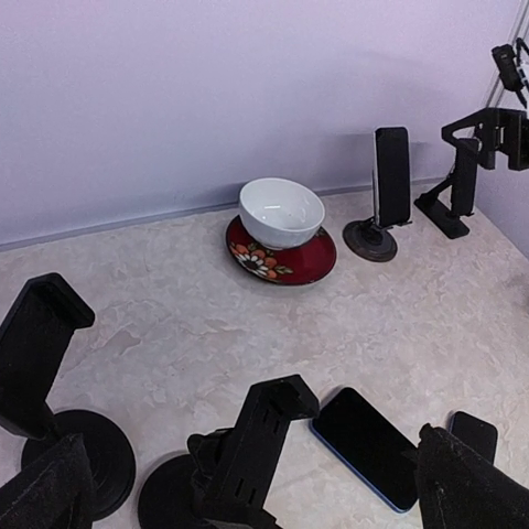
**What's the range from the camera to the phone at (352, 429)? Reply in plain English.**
It's roughly 376 millimetres from the lens.

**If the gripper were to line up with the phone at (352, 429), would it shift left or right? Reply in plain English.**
Pretty sure it's right.

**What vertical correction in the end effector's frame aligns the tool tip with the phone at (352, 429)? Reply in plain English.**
Move 234 millimetres down.

